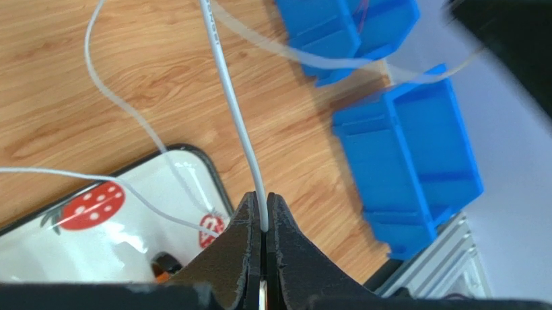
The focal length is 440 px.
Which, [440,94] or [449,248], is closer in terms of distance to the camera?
[440,94]

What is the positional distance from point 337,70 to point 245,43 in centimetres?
12.2

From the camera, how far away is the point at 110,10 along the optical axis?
0.453 meters

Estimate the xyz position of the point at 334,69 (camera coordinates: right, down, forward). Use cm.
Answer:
(7.4, -10.9, 55.8)

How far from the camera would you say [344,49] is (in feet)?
1.721

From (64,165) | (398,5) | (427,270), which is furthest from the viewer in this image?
(427,270)

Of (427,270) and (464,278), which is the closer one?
(427,270)

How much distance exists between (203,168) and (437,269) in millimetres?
486

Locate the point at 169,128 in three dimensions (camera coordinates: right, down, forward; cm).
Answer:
(-11.9, -3.0, 48.3)

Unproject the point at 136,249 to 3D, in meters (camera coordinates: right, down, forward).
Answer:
(-0.143, 0.096, 0.446)

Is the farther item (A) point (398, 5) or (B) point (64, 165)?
(A) point (398, 5)

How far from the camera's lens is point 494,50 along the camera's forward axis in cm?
14.7

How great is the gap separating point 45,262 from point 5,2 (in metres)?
0.243

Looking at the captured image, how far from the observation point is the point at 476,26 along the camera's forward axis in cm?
14.4

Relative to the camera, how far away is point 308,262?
0.087 meters

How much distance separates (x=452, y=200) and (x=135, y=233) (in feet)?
1.603

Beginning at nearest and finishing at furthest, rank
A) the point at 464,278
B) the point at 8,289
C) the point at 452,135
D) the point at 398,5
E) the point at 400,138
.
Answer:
the point at 8,289 < the point at 400,138 < the point at 398,5 < the point at 452,135 < the point at 464,278

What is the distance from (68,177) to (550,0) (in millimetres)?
406

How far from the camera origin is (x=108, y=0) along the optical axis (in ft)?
1.482

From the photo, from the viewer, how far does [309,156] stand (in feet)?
1.986

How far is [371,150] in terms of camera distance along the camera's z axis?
1.954ft

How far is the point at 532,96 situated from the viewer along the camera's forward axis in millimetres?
153

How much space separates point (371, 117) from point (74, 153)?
35.5 cm
